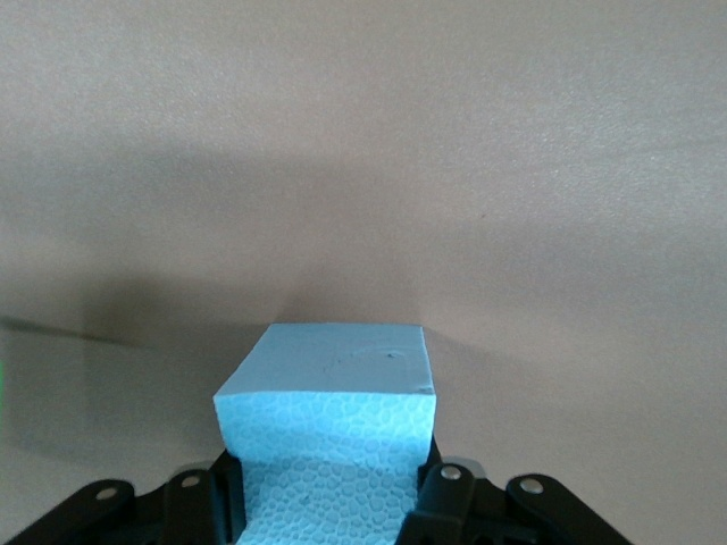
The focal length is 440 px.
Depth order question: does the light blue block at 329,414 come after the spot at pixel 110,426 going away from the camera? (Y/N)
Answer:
N
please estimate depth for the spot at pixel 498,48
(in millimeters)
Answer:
~148 millimeters
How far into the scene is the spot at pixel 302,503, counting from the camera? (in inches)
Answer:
~4.8 inches
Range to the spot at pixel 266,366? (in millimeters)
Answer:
~133 millimeters
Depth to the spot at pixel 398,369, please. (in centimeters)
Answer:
~13.0 centimeters
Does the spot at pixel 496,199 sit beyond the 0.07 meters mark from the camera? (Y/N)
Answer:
Y
